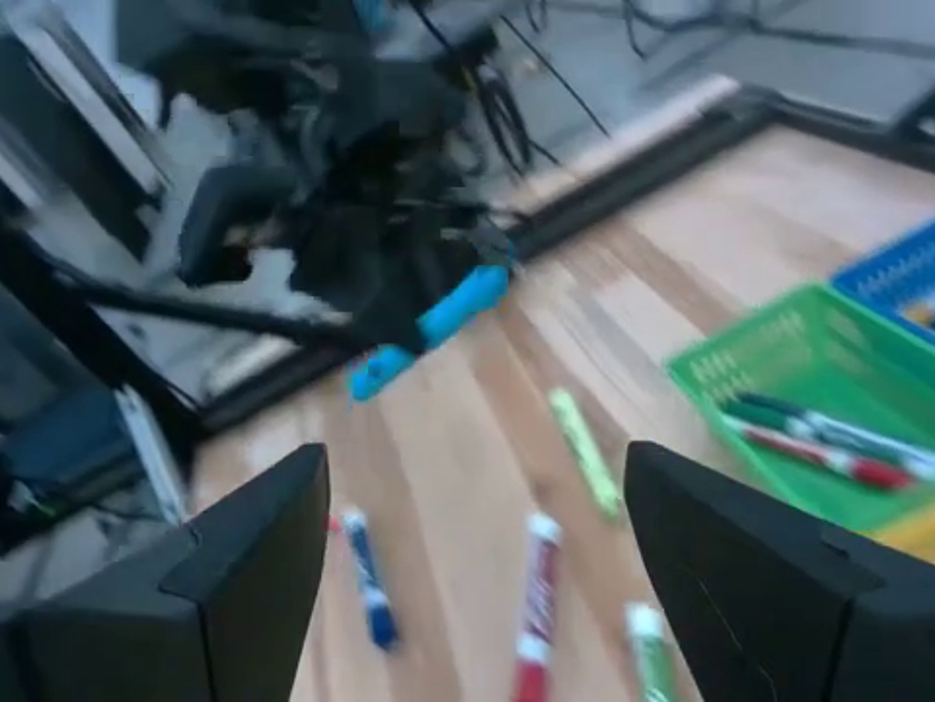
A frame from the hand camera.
Toward the green marker seen at (x=577, y=431), the blue marker seen at (x=382, y=624) must move in the image in this vertical direction: up.
On the horizontal axis of the image, the gripper is positioned relative to the blue marker seen at (x=382, y=624) on the right.
If the robot picked up the green marker seen at (x=577, y=431), it would carry it to the blue marker seen at (x=382, y=624) by moving it to the left in the frame.
